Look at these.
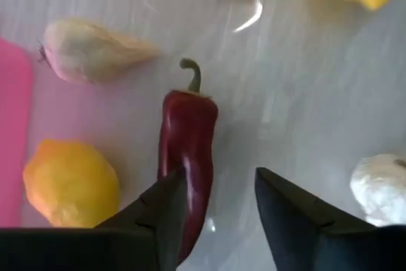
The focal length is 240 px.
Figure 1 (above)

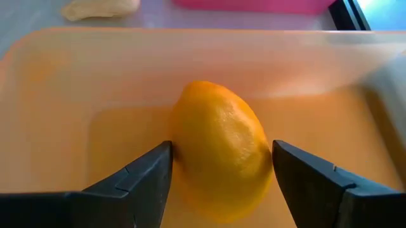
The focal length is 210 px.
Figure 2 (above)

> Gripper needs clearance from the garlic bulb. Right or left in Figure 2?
Right
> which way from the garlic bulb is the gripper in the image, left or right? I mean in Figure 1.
Right
